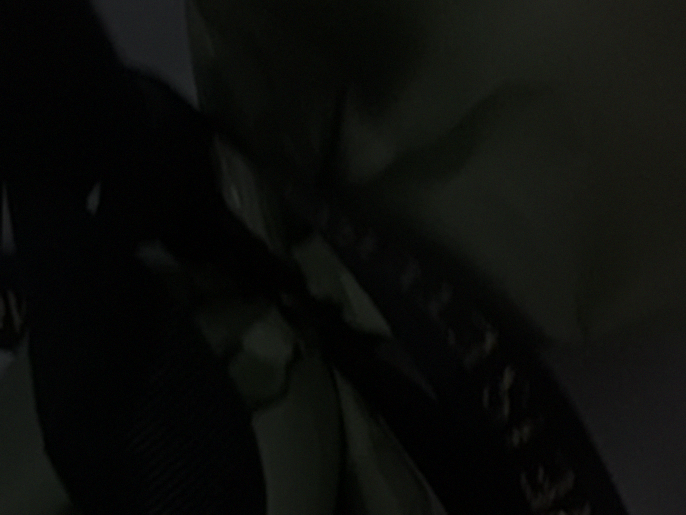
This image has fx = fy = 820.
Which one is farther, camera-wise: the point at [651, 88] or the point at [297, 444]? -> the point at [297, 444]
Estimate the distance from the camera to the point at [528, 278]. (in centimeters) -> 13.7 centimeters
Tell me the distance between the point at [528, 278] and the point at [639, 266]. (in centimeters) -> 2.0 centimeters
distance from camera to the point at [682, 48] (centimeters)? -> 11.2 centimeters
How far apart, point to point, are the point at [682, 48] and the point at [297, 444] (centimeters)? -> 9.6 centimeters
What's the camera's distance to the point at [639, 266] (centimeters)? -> 12.7 centimeters
